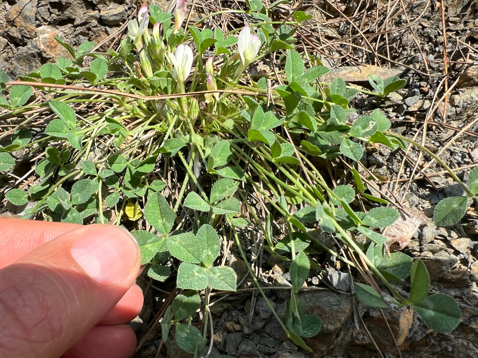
The depth of the white flower @ 247,46 is 6 inches.
The distance from the camera to the flat rock slab @ 361,73 is 7 inches.
From the thin green stem @ 435,157 to the white flower @ 247,46 it is 3 inches.
In camera coordinates, the point at 450,203 has a depth of 5 inches.
The scene depth at the pink-tinged flower petal @ 244,42 is 6 inches.
The thin green stem @ 435,157 has a depth from the camera of 5 inches.
